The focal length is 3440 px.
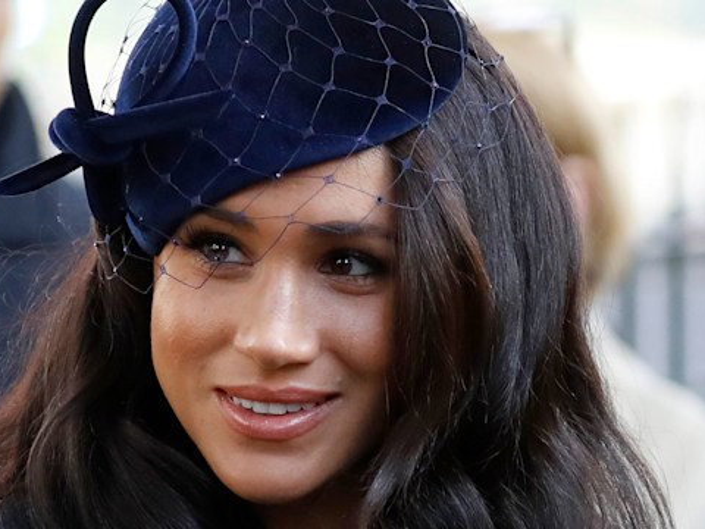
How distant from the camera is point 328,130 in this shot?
4.21 metres

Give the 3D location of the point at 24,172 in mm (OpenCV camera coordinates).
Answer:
(-438, -122, 4584)

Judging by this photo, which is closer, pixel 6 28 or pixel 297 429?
pixel 297 429

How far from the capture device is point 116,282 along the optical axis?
472cm

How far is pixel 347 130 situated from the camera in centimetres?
423

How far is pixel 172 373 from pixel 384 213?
39 cm

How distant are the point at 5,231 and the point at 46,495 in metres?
1.90

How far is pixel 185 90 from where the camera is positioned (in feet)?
14.1

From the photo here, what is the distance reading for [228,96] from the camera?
4255mm

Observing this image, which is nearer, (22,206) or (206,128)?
(206,128)

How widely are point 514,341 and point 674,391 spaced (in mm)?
2929

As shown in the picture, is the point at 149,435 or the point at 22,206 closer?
the point at 149,435

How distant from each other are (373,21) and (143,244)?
455 millimetres

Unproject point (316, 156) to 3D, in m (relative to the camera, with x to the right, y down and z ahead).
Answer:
(-0.04, -0.13, 4.19)

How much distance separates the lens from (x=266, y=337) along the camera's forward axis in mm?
4186

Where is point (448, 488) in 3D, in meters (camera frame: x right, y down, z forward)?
(0.13, 0.29, 4.47)

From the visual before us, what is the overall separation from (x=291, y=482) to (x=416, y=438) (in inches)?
6.7

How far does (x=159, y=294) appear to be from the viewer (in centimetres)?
449

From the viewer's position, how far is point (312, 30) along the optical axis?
4.28 meters

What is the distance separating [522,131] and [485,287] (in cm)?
30

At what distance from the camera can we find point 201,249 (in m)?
4.39
